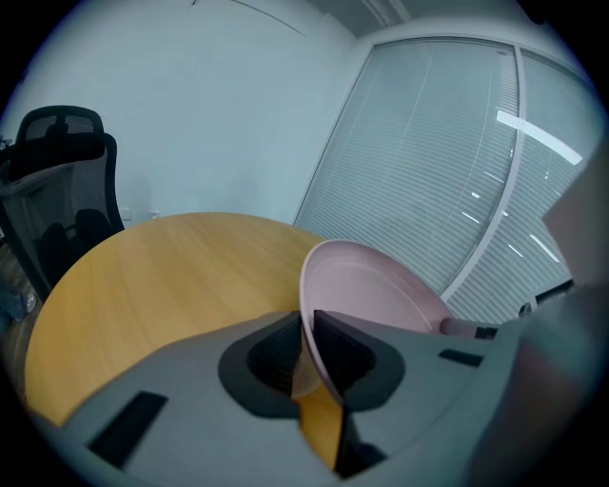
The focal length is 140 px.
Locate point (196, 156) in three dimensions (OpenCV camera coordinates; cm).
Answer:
(-74.2, -59.8, 74.0)

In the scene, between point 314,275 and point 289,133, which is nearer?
point 314,275

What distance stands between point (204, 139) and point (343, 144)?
0.955 m

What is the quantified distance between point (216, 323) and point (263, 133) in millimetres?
1125

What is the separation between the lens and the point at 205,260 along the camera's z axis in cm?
28.1

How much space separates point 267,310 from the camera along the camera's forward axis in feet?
0.827

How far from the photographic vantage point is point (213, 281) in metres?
0.249

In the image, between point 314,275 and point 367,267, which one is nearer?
point 314,275

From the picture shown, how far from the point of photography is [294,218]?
4.070 ft

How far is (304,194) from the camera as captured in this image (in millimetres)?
1157

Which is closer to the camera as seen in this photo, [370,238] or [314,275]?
[314,275]

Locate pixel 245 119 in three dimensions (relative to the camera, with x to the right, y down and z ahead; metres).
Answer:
(-0.406, -0.849, 0.744)

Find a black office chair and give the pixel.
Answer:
(57, 181)

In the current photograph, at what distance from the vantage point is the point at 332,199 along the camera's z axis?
0.945m

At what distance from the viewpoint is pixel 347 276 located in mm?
172

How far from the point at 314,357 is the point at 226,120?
121.5 cm

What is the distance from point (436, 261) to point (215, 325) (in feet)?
2.506

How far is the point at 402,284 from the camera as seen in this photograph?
192 mm
